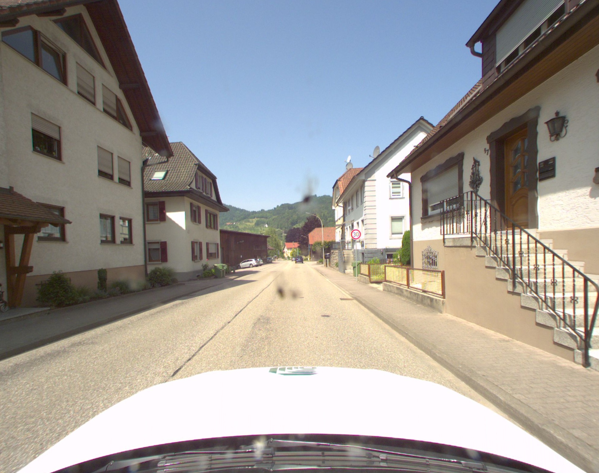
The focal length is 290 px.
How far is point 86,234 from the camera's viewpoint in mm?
11244

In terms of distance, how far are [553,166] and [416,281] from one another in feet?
13.9

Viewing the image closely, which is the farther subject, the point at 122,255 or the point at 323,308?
the point at 122,255

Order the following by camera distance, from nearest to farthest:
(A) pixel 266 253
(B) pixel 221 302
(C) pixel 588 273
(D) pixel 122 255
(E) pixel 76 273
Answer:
(C) pixel 588 273, (B) pixel 221 302, (E) pixel 76 273, (D) pixel 122 255, (A) pixel 266 253

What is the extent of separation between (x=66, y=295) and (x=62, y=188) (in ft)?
13.0

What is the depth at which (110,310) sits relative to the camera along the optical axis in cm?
856

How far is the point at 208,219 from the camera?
26.4 metres

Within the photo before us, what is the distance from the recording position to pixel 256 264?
168 feet

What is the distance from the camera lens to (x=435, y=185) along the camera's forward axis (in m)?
10.1

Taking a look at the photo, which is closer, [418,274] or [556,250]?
[556,250]

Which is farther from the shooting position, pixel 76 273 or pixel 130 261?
pixel 130 261

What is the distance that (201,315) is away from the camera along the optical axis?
780cm

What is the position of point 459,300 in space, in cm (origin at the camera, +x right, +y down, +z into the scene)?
(338, 135, 626)

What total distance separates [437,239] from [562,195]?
15.0ft

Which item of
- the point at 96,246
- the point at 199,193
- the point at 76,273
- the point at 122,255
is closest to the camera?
the point at 76,273

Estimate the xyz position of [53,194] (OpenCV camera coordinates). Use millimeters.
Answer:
(-8481, -1400, 9846)

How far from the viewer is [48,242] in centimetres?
950

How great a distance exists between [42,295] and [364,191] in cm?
1847

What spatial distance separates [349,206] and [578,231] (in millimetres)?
21936

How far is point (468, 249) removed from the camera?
5.92 metres

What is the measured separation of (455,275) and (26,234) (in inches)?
431

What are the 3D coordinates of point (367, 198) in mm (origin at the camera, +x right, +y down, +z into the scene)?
(4664, -2535, 20685)

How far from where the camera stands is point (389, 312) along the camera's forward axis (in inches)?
289
